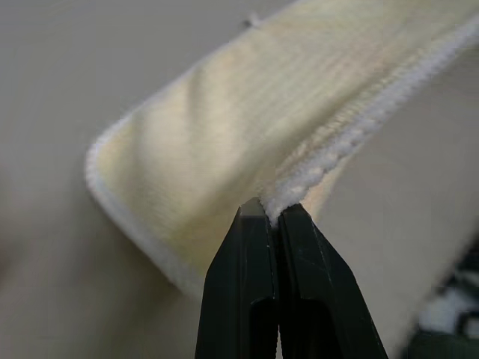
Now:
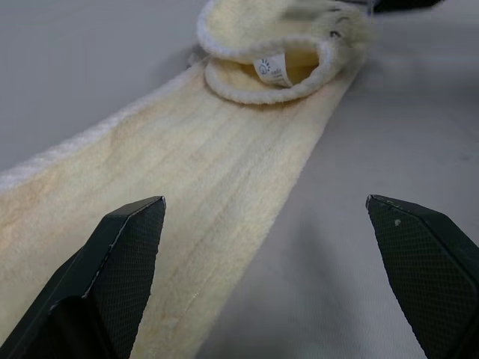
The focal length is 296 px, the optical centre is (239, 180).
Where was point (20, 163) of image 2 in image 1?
[200, 58]
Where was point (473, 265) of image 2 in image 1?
on the gripper
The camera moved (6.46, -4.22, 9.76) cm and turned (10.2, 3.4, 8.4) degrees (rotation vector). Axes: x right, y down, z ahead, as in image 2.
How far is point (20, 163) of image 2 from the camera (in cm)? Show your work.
Same point in image 1: (200, 58)
Lens distortion: small
Corrected for the turn = (200, 58) rotated by (-10.2, -3.4, -8.4) degrees = (172, 123)
Shift in x = 172 - 20 = 152 px
Pixels from centre = 172 - 239 = -67 px
Depth = (focal length · move right - pixels from centre · move ahead) / shift = (296 · 6.46 - (-67) · 9.76) / 152 = (1912.16 - (-653.92)) / 152 = 2566.08 / 152 = 16.9 cm
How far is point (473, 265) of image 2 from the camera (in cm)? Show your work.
Same point in image 1: it moves with the camera, so can't triangulate
Depth ≈ 5.9 cm
